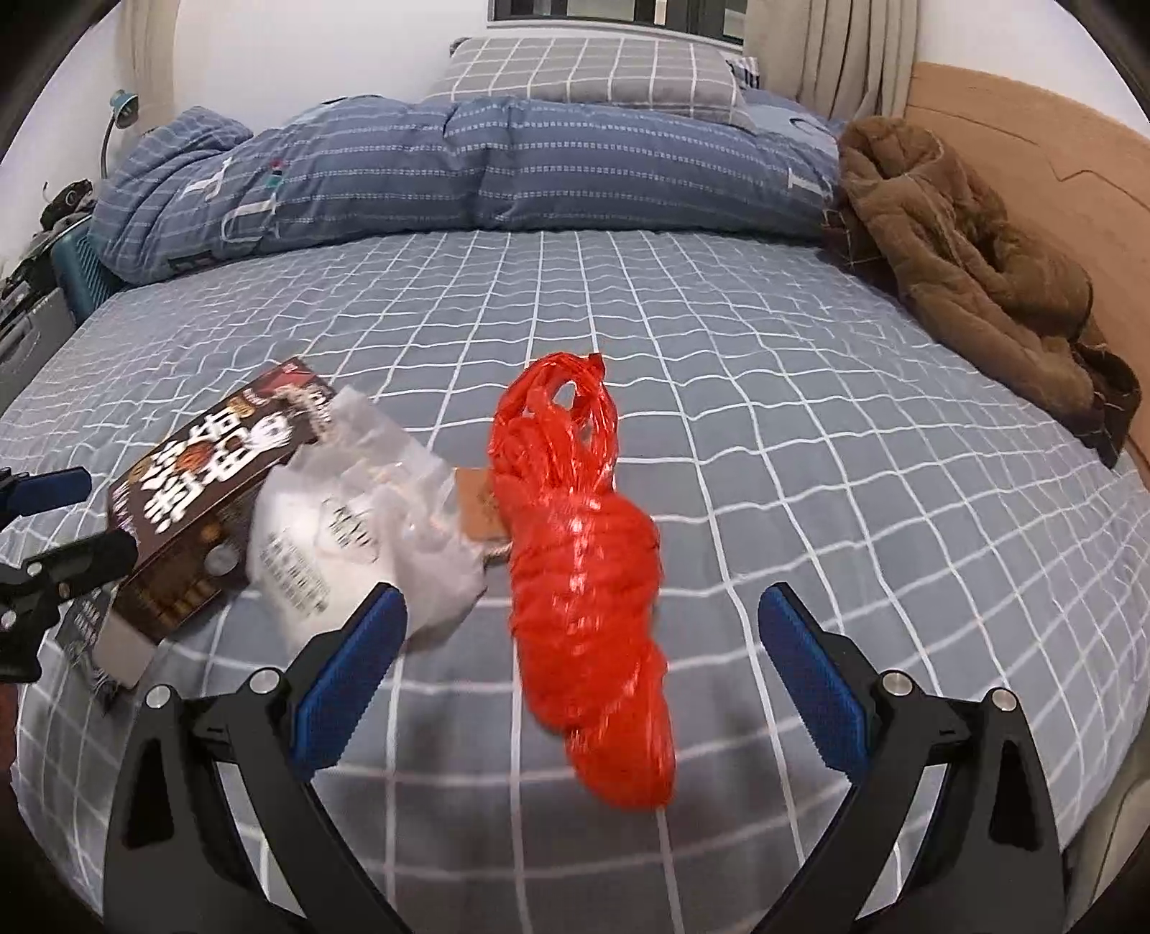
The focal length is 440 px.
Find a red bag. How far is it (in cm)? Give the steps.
Pixel: (583, 568)
Opposite edges: (511, 595), (662, 573)
Size in the image = √((662 - 511)² + (595 - 573)²) = 153 px
True size ≈ 5.1 cm
Distance = focal length × true size / size in the image = 440 × 5.1 / 153 = 14.7 cm
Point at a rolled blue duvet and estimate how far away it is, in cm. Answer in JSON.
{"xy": [446, 166], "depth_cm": 49.8}
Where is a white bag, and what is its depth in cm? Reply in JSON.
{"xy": [360, 532], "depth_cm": 14.8}
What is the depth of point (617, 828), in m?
0.113
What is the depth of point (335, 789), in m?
0.108
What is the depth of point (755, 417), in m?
0.267
